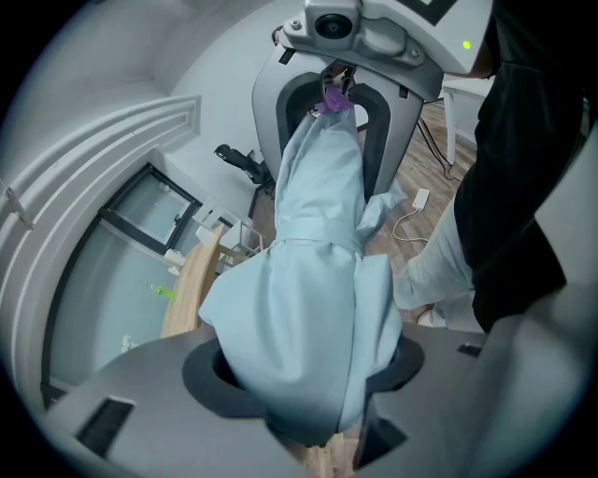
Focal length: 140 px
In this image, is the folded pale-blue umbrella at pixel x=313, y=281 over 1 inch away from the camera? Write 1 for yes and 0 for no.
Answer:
1
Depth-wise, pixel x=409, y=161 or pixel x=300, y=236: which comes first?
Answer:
pixel x=300, y=236
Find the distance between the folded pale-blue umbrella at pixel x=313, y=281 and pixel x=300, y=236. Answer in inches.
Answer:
1.1 inches
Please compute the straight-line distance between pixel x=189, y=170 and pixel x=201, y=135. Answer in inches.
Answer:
36.8 inches
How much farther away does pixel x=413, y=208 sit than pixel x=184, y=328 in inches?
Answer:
16.2 inches
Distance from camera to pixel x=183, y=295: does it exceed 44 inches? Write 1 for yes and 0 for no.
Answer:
0
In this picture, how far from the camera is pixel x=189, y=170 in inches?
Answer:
56.4 inches
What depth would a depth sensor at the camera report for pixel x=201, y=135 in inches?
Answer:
68.5 inches
